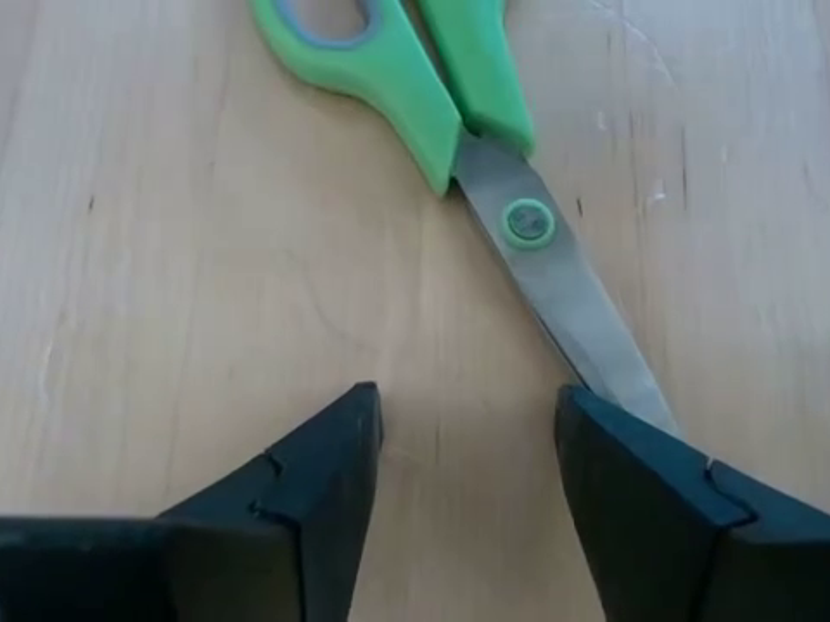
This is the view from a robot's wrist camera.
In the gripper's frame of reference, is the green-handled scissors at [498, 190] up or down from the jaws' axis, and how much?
up: 0.040 metres

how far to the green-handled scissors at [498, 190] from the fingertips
0.046 metres

